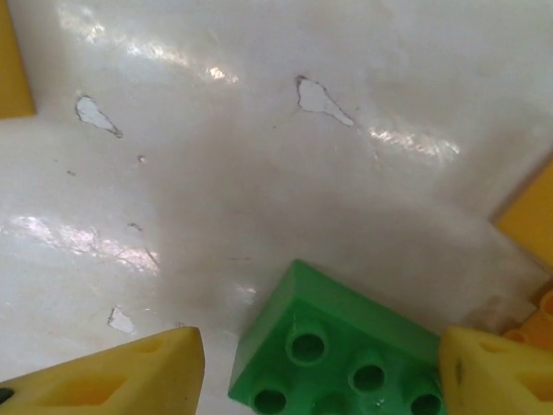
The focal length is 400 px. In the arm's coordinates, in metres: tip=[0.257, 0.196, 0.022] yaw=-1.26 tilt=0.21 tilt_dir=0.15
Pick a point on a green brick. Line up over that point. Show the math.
Green brick: at (329, 364)
Spot straight below the gripper: (321, 347)
Error right in the picture ≈ 0.001 m
Error up in the picture ≈ -0.003 m
Picture right, in the arm's axes = (cos(yaw), sin(yaw)) = (cos(-1.26), sin(-1.26)) = (0.306, -0.952)
Picture up, in the arm's axes = (-sin(yaw), cos(yaw)) = (0.952, 0.306)
Move = error right × picture right + error up × picture up = 0.001 × (0.306, -0.952) + (-0.003) × (0.952, 0.306) = (-0.003, -0.002) m
New position = tip + move = (0.257, 0.196) + (-0.003, -0.002) = (0.254, 0.194) m
Distance to move = √((-0.003)² + (-0.002)²) = 0.004 m
Already lined up (within 0.02 m)? 0.004 < 0.02, so yes
